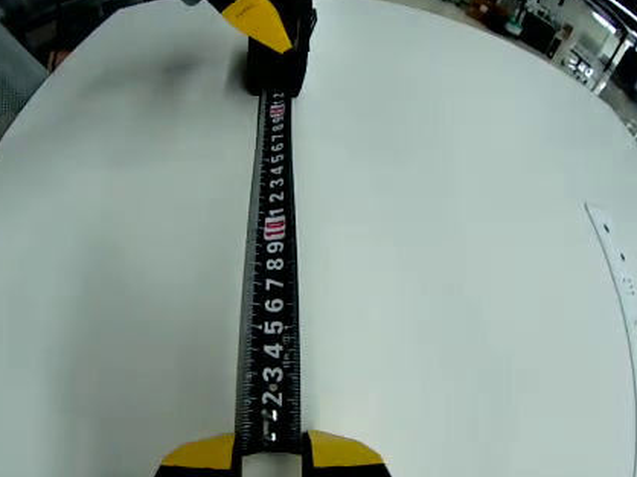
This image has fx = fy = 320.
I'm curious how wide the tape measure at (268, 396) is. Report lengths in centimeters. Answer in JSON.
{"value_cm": 2.3}

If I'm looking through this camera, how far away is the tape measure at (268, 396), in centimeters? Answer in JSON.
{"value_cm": 11.6}

